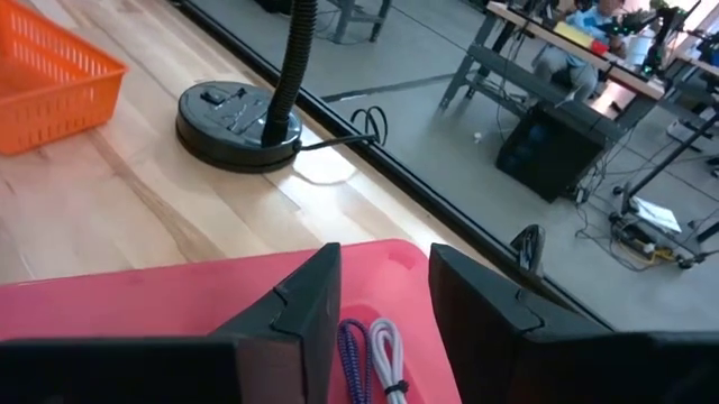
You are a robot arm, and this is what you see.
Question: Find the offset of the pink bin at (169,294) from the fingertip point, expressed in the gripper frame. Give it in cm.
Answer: left: 11.1, down: 6.0, forward: 6.7

